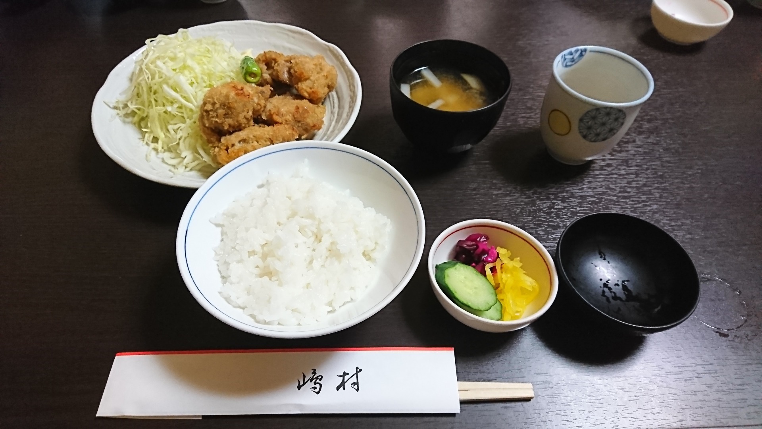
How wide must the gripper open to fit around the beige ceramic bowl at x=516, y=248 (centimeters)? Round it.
Approximately 8 cm.
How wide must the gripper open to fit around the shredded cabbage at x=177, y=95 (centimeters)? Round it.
Approximately 11 cm.
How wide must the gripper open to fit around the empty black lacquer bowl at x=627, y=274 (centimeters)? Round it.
Approximately 10 cm.
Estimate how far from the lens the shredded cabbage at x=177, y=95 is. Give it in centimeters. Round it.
Approximately 40 cm.
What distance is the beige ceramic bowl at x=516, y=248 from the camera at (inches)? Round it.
Approximately 13 in.
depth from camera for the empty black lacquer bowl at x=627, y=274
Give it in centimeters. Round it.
Approximately 33 cm.
